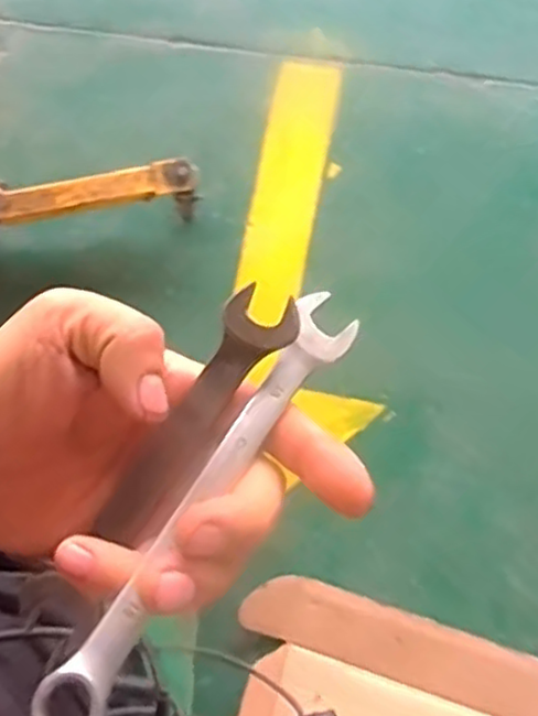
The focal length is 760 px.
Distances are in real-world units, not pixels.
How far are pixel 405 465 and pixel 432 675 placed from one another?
33.8 cm

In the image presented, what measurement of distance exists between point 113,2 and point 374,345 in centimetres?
85.0

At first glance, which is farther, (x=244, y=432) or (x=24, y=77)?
(x=24, y=77)

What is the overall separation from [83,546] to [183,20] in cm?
138.8

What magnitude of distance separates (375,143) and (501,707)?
988 millimetres

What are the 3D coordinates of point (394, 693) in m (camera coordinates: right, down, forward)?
(0.202, 0.539, 1.369)

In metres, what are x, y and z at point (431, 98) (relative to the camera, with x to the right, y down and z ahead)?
(0.309, -0.491, 1.394)

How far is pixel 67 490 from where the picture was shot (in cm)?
28.7

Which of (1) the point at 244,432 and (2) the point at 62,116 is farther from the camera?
(2) the point at 62,116

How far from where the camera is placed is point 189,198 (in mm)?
1358

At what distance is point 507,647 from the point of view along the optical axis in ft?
4.540

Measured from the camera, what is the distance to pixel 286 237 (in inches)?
55.47

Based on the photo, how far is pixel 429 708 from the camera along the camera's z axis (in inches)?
53.88

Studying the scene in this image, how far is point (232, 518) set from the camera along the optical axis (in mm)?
244

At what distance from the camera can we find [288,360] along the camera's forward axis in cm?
28.3

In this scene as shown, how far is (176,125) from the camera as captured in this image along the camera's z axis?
142.0 cm

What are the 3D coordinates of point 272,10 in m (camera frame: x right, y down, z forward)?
(0.009, -0.697, 1.441)

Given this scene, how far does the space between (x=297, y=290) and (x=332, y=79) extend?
407mm

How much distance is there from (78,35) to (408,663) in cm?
128.9

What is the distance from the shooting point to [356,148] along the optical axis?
1441 mm
